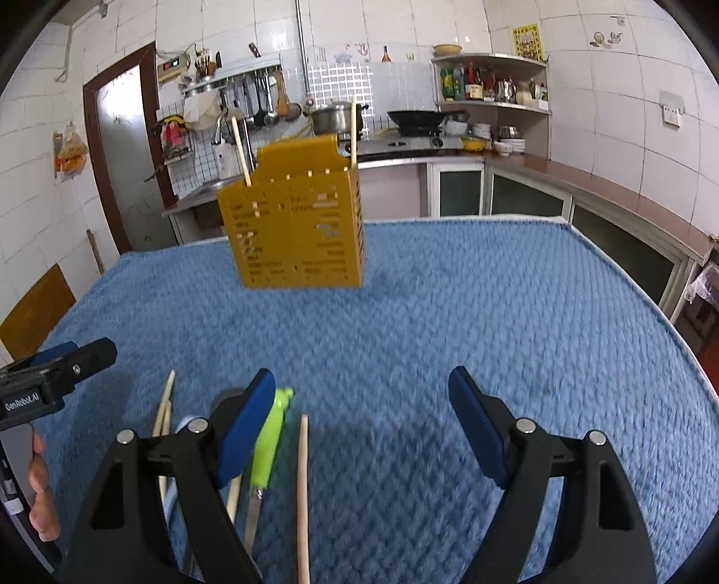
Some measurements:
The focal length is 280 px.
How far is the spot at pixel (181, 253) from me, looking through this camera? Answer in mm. Somewhere near 474mm.
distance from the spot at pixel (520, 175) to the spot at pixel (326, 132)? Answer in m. ~0.891m
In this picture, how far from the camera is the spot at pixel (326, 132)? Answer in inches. 44.7in.
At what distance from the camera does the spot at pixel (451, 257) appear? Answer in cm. I'd estimate 35.1cm.
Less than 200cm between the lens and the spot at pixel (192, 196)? Yep
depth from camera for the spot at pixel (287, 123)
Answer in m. It's 1.332m away.
